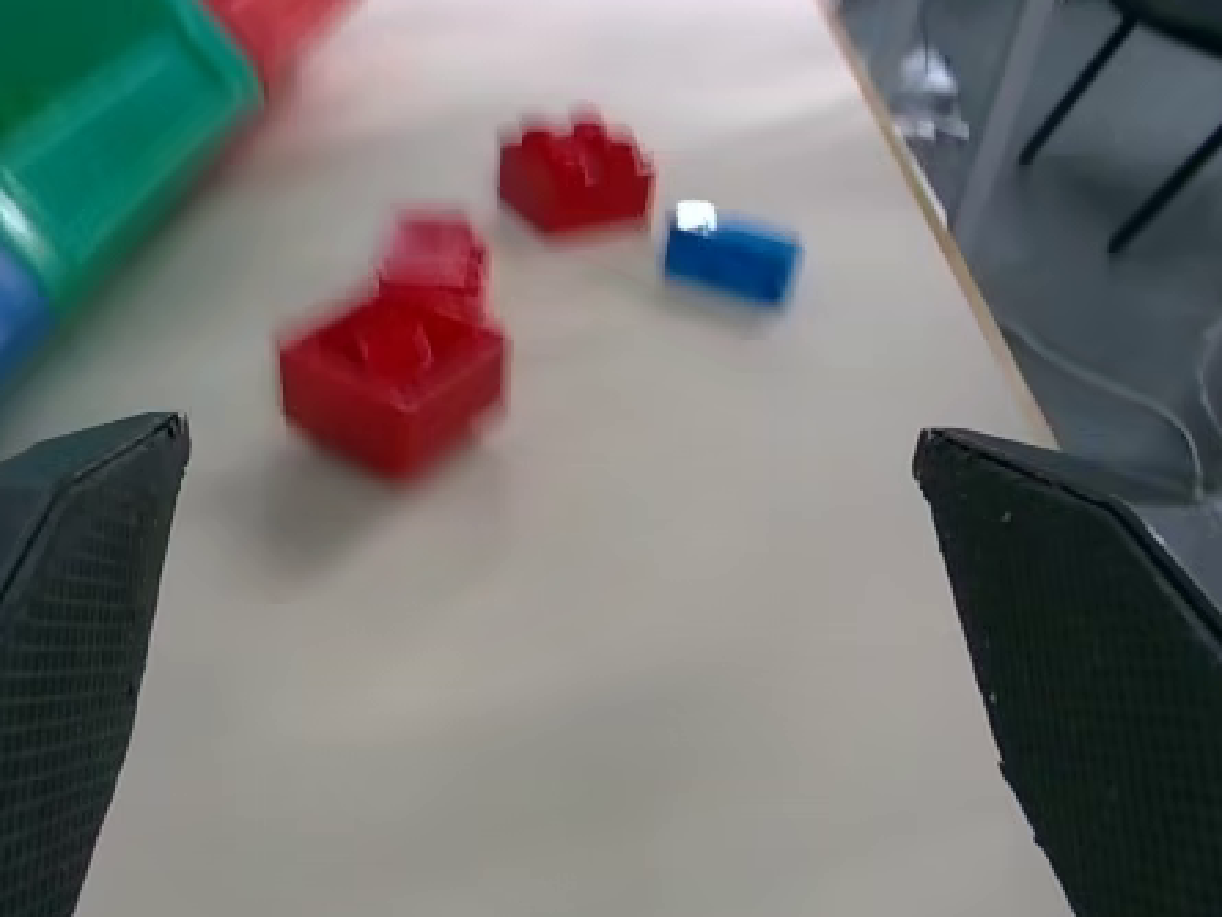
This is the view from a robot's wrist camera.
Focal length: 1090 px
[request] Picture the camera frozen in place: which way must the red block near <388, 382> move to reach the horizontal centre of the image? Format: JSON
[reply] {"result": "right"}
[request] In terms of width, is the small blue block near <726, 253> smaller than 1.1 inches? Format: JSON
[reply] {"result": true}
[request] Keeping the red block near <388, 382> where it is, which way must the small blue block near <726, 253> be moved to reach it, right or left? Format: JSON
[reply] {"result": "left"}
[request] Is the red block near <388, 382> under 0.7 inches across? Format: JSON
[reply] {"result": false}
